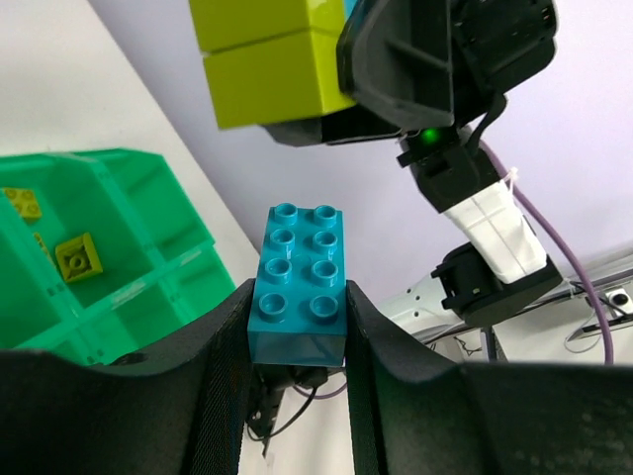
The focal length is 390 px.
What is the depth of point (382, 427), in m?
0.066
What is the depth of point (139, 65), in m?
0.715
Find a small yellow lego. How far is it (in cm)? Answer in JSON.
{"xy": [77, 257], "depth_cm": 40.7}
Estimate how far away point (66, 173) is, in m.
0.410
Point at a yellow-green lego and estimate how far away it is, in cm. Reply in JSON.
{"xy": [227, 24], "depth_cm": 9.2}
